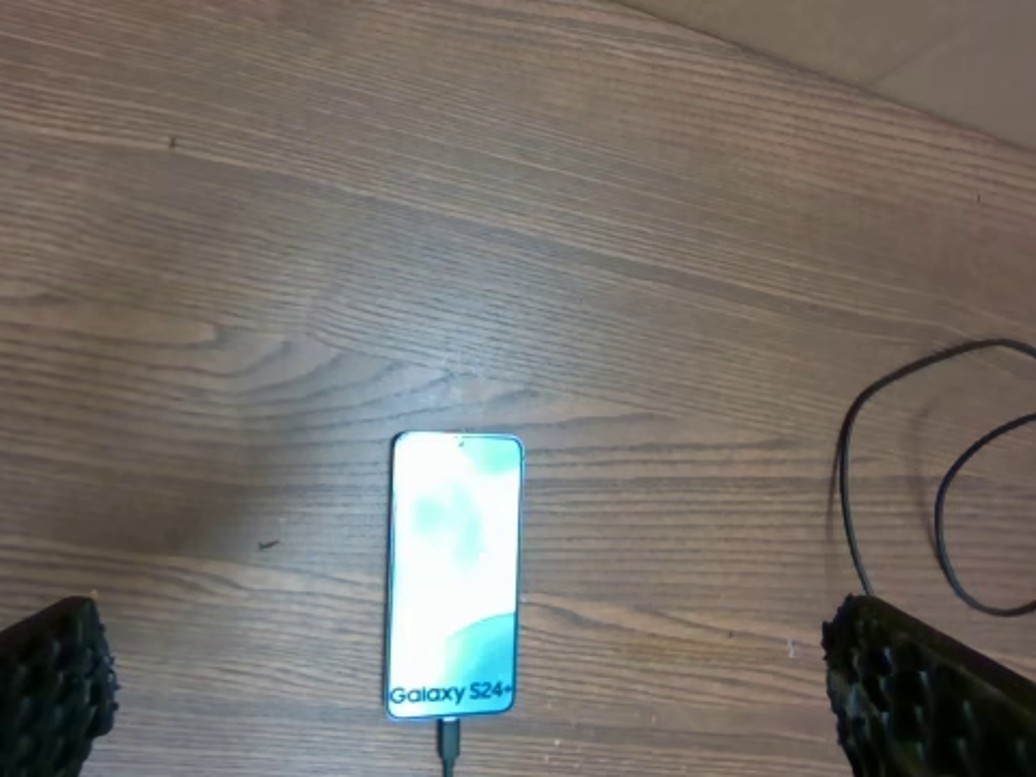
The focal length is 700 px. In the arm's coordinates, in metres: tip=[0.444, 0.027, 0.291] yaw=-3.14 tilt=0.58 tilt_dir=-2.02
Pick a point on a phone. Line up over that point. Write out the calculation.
Phone: pixel (456, 471)
Where the gripper would land: (291, 483)
Error right in the image ≈ 0.089 m
Error up in the image ≈ 0.007 m
Image right, in the arm's axes = (cos(yaw), sin(yaw)) = (cos(-3.14), sin(-3.14)) = (-1.000, -0.002)
Image up, in the arm's axes = (-sin(yaw), cos(yaw)) = (0.002, -1.000)
Move = error right · image right + error up · image up = 0.089 · (-1.000, -0.002) + 0.007 · (0.002, -1.000) = (-0.089, -0.007) m
Target = tip + move = (0.444, 0.027) + (-0.089, -0.007) = (0.355, 0.020) m
Length of the move = √((-0.089)² + (-0.007)²) = 0.089 m
Lined up before moving (within 0.02 m)? 0.089 ≥ 0.02, so no
